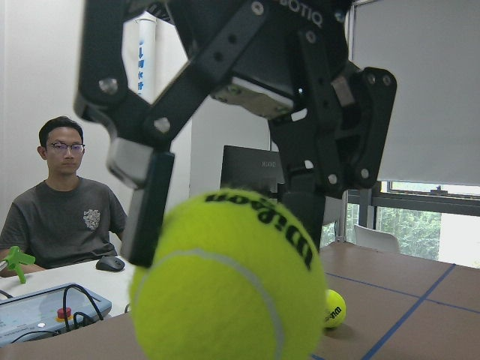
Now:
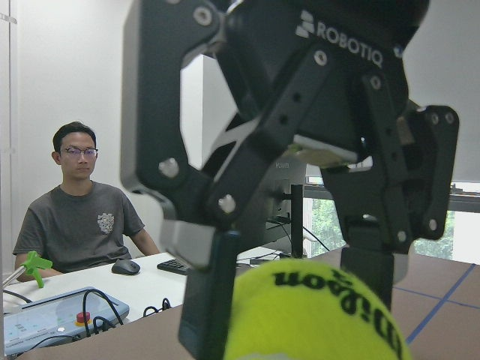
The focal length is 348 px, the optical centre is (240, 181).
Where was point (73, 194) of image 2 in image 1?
[58, 190]
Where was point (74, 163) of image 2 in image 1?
[60, 158]
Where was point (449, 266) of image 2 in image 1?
[430, 265]
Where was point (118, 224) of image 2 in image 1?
[104, 221]
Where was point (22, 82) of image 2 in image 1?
[9, 75]
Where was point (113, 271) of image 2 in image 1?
[97, 267]
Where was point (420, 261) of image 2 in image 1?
[403, 260]
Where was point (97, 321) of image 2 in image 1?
[78, 317]
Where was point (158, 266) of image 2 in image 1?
hidden
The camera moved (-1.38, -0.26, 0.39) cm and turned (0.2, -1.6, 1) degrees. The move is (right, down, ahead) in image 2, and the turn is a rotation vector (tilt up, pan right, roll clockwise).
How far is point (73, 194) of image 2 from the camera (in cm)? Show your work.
Same point in image 1: (58, 190)
Lens distortion: small
Without the rotation = (58, 190) rotated by (-0.2, 1.6, -1) degrees = (70, 194)
Parallax in x = 70 - 73 = -3 px, too small to triangulate
Estimated depth ≈ 160.7 cm
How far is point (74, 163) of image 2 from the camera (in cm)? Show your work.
Same point in image 1: (60, 158)
Lens distortion: small
Without the rotation = (60, 158) rotated by (-0.2, 1.6, -1) degrees = (72, 163)
Parallax in x = 72 - 74 = -2 px, too small to triangulate
Estimated depth ≈ 154.6 cm
